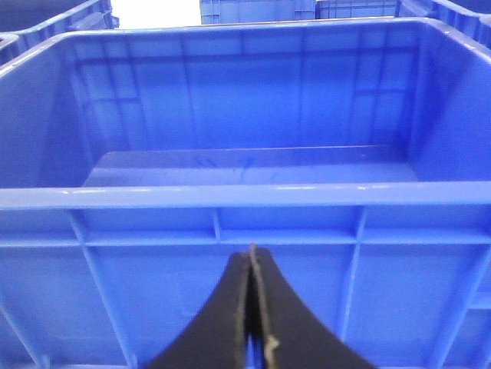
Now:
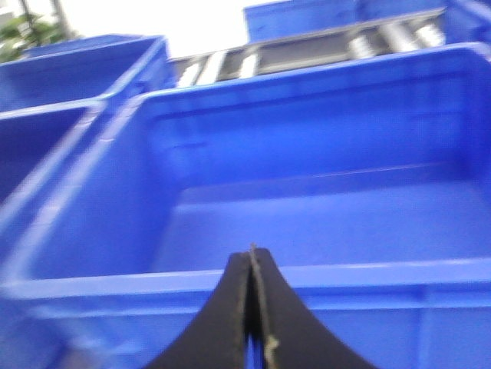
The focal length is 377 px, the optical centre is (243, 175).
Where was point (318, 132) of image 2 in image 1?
[262, 99]
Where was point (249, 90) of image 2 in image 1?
[191, 41]
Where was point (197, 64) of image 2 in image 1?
hidden
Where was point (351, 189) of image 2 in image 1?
[291, 163]
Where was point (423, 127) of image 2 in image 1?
[368, 104]
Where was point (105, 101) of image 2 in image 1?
[22, 36]
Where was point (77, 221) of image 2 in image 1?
out of view
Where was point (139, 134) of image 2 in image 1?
[56, 73]
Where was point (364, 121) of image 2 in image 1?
[309, 92]
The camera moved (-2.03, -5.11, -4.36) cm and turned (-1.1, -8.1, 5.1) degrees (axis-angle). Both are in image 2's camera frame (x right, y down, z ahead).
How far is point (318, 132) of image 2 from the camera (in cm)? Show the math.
Match in image 1: (262, 99)
Lens distortion: small
Corrected for the turn = (262, 99) rotated by (1.1, 8.1, -5.1) degrees = (309, 86)
Disparity in y = 86 - 132 = -46 px
Pixels from centre = 86 - 175 = -89 px
Depth = (focal length × move down - pixels from centre × move ahead) / disparity = (377 × (-5.11) - (-89) × (-4.36)) / (-46) = (-1926.47 - 388.04) / (-46) = -2314.51 / (-46) = 50.3 cm
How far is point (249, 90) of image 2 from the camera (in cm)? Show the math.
Match in image 1: (191, 41)
Lens distortion: small
Corrected for the turn = (191, 41) rotated by (1.1, 8.1, -5.1) degrees = (232, 37)
Disparity in y = 37 - 90 = -53 px
Pixels from centre = 37 - 175 = -138 px
Depth = (focal length × move down - pixels from centre × move ahead) / disparity = (377 × (-5.11) - (-138) × (-4.36)) / (-53) = (-1926.47 - 601.68) / (-53) = -2528.15 / (-53) = 47.7 cm
